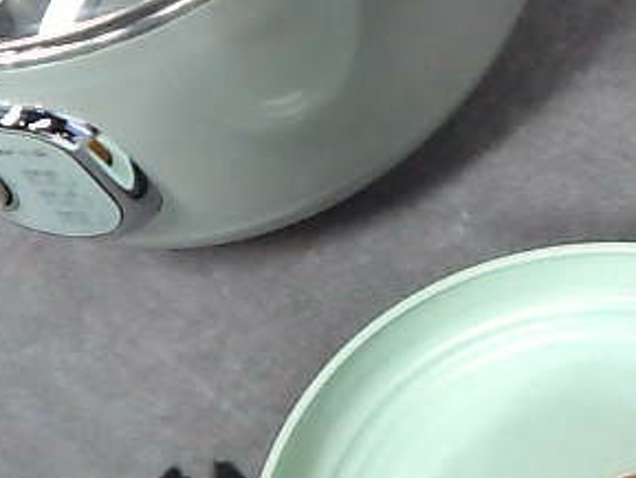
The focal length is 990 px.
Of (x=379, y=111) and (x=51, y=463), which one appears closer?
(x=379, y=111)

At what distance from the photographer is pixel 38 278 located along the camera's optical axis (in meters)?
0.386

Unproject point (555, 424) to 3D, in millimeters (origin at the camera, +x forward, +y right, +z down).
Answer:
(305, 70, 55)

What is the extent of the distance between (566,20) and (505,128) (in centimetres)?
4.7

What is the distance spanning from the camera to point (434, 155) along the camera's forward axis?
1.182 feet

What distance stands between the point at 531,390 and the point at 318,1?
0.134 metres

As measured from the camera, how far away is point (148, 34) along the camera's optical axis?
24.9 centimetres

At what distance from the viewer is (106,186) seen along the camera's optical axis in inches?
11.54

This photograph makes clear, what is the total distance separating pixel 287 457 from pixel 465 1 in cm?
14.3

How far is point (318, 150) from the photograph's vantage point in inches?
11.96

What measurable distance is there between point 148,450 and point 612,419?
15.1cm

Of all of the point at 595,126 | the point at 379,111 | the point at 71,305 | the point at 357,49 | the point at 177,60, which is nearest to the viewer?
the point at 177,60

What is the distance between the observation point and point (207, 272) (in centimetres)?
36.5

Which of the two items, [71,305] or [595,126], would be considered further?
[71,305]

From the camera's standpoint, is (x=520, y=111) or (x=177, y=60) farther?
(x=520, y=111)

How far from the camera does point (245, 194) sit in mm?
311

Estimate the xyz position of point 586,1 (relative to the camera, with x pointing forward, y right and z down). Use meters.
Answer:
(0.370, 0.094, -0.084)

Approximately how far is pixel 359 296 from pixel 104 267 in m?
0.103

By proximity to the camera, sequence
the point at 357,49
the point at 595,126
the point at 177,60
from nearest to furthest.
the point at 177,60 → the point at 357,49 → the point at 595,126

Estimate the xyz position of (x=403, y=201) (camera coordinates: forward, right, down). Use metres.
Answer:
(0.356, 0.030, -0.013)

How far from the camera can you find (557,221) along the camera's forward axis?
0.338 metres

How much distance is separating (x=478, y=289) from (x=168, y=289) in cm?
12.0

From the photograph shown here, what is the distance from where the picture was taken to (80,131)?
277mm
